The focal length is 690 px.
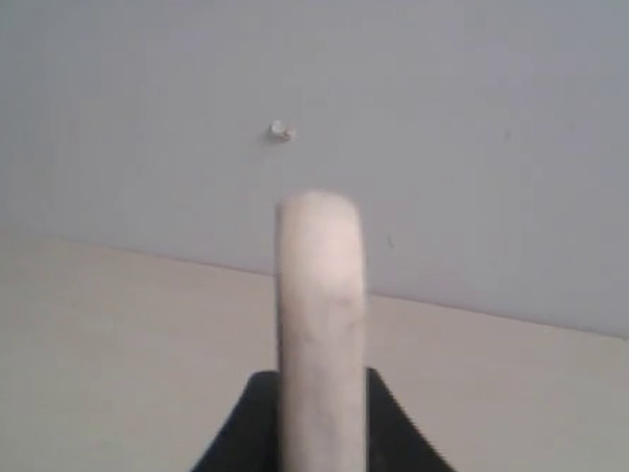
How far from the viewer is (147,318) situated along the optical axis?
0.55 m

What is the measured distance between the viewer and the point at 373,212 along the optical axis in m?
0.50

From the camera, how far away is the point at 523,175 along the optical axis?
42.3 cm

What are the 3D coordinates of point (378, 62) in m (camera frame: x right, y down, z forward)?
(0.041, -0.112, 0.450)

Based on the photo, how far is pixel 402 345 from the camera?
0.46 meters

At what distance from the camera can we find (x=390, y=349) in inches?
17.83

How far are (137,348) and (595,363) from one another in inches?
12.09

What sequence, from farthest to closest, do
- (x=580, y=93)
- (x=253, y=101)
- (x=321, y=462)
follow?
1. (x=253, y=101)
2. (x=580, y=93)
3. (x=321, y=462)

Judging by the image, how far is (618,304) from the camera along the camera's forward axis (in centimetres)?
42.1

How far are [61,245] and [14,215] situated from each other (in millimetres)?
102

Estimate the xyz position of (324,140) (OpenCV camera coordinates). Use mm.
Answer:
(7, -69, 500)

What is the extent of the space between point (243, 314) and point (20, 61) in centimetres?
36.0

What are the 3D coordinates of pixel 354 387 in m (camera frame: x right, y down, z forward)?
(0.005, 0.018, 0.083)

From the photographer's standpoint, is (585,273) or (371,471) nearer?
(371,471)

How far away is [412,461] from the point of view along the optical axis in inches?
3.51

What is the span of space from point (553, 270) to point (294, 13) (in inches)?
9.42

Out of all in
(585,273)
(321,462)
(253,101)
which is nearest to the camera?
(321,462)

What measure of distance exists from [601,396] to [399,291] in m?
0.17

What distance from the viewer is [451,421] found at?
0.38 meters

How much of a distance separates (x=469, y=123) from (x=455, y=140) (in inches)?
0.60

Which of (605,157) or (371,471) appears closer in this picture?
(371,471)

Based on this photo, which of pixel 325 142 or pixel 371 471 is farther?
pixel 325 142

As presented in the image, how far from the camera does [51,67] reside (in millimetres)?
653
